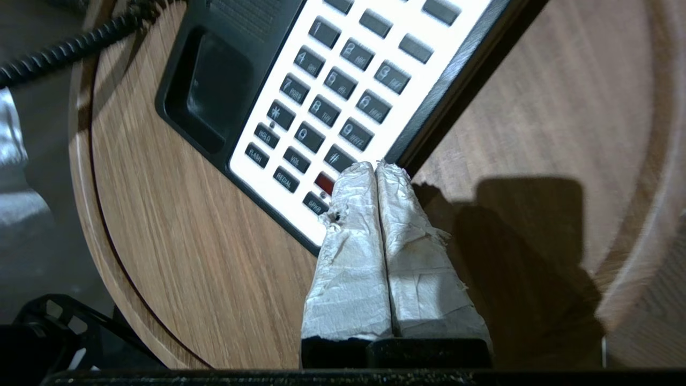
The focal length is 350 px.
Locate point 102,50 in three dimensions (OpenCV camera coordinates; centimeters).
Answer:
(-18.0, -10.9, 25.4)

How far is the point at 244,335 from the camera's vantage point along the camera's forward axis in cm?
23.7

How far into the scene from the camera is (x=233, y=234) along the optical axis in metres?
0.238

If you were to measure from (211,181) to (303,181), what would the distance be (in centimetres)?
9.3

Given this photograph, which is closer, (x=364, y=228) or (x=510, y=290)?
(x=364, y=228)

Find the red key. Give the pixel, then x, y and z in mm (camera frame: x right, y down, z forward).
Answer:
(325,183), at (-10, -7, 178)

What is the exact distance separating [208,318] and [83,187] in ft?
0.521

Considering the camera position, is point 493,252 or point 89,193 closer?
point 493,252

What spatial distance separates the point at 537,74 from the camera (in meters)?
0.171

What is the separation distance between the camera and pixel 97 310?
0.483 meters

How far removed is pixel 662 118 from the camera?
0.503 ft

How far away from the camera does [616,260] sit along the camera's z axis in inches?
6.18

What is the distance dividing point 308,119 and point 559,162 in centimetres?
12.7

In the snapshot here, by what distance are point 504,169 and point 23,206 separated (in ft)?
1.841

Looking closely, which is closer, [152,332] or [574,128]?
[574,128]

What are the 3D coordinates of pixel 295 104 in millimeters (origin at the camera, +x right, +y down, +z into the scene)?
(-26, -48, 182)

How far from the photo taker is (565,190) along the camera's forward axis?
0.168m

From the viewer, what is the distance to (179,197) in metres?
0.256
